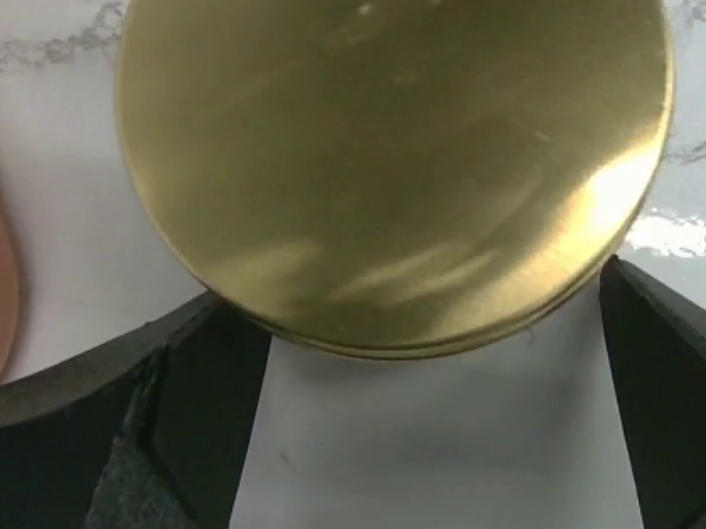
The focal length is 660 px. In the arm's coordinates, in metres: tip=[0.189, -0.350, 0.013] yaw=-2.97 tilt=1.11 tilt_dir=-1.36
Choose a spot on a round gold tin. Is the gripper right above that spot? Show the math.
Round gold tin: pixel (393, 78)
Going straight down, the gripper lands at: (437, 280)
Gap right in the picture: about -0.001 m
Gap up in the picture: about 0.023 m
Picture right, in the arm's axes = (cos(yaw), sin(yaw)) = (cos(-2.97), sin(-2.97)) = (-0.985, -0.171)
Picture up, in the arm's axes = (-sin(yaw), cos(yaw)) = (0.171, -0.985)
Move = gap right * picture right + gap up * picture up = -0.001 * (-0.985, -0.171) + 0.023 * (0.171, -0.985) = (0.005, -0.022) m
Target = tip + move = (0.189, -0.350) + (0.005, -0.022) = (0.194, -0.372) m
Distance to move = sqrt(0.005^2 + (-0.022)^2) = 0.023 m
Lined up (within 0.02 m)? 0.023 >= 0.02, so no
